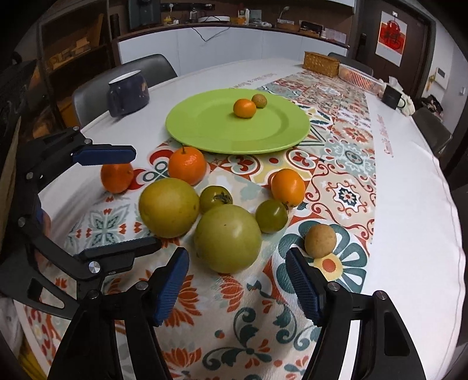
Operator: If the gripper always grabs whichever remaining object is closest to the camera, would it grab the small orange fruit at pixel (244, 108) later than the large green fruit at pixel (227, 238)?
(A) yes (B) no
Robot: (A)
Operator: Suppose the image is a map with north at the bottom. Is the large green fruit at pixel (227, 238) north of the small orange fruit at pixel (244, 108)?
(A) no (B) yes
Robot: (B)
